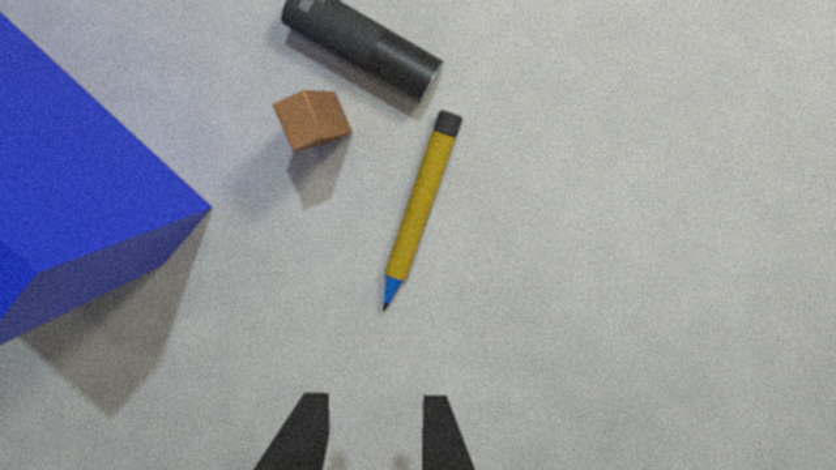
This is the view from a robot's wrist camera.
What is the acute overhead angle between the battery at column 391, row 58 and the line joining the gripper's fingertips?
about 28°
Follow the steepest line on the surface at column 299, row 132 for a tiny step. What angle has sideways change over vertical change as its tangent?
about 90°
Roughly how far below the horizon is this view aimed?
about 77°
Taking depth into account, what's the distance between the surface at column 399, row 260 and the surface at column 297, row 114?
about 9 centimetres
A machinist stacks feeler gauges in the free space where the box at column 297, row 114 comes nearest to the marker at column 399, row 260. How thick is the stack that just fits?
about 3 centimetres
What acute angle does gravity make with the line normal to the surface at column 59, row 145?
about 90°
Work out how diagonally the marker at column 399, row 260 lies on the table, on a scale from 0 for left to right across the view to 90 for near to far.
about 71°
